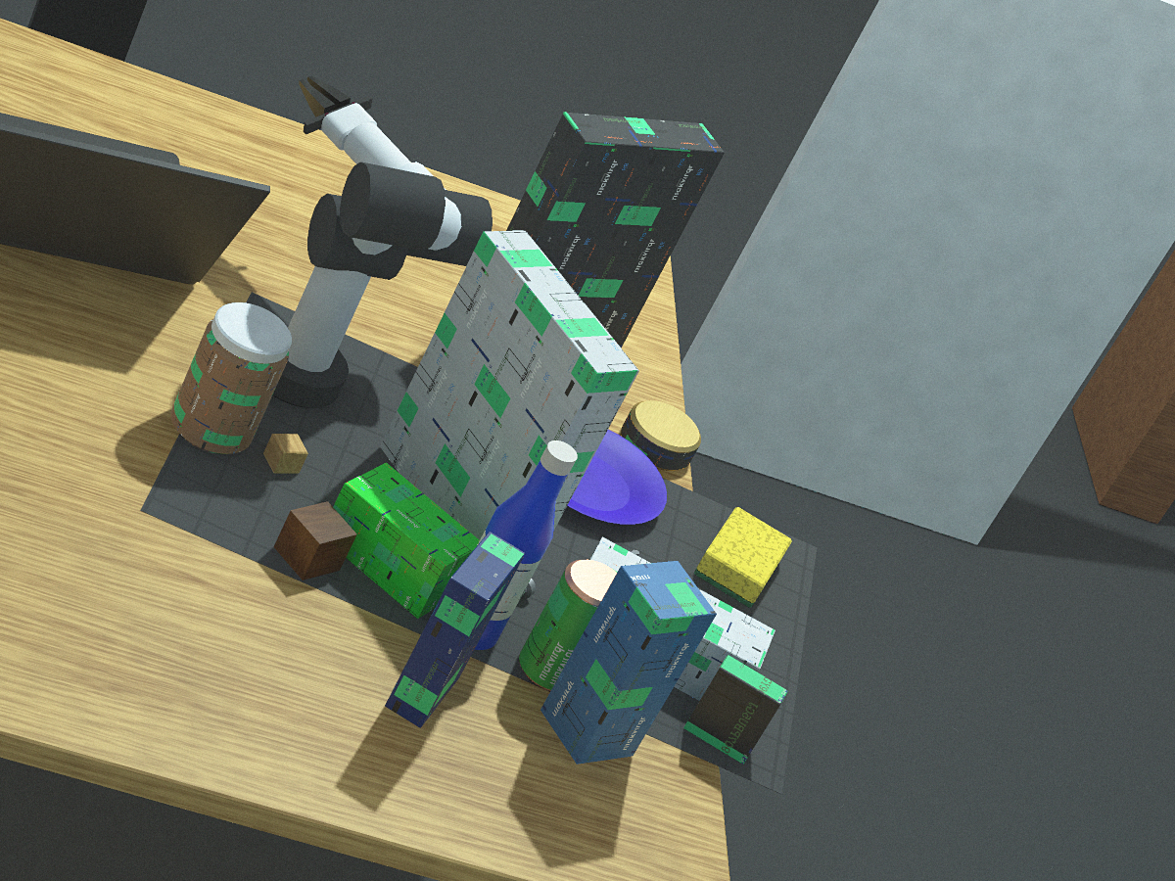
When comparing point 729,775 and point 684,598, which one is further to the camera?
point 729,775

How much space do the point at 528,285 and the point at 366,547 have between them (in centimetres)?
29.7

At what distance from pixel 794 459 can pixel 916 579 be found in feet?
0.878

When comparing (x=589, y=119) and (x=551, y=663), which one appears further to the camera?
(x=589, y=119)

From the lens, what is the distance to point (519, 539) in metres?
2.658

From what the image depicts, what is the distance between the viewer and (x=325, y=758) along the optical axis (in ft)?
8.308

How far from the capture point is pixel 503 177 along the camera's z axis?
192.59 inches

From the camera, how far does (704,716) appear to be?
2.758 m

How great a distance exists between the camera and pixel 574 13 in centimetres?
549.4

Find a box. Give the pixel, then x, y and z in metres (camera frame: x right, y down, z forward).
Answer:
[615,206], at (0.030, -0.252, 3.063)

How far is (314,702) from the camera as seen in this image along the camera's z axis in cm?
258.4

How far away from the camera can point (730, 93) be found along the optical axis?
550.4 centimetres

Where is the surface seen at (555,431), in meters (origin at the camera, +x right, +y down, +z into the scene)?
(-0.030, -0.009, 2.711)

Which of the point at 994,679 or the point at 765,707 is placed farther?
the point at 994,679

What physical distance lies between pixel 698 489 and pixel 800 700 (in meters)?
0.450

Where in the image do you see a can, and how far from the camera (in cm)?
[564,621], 268.5 cm

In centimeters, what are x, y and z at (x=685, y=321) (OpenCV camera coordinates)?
(16.5, -19.9, 477.0)

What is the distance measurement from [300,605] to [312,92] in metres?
0.632

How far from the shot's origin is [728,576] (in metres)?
2.966
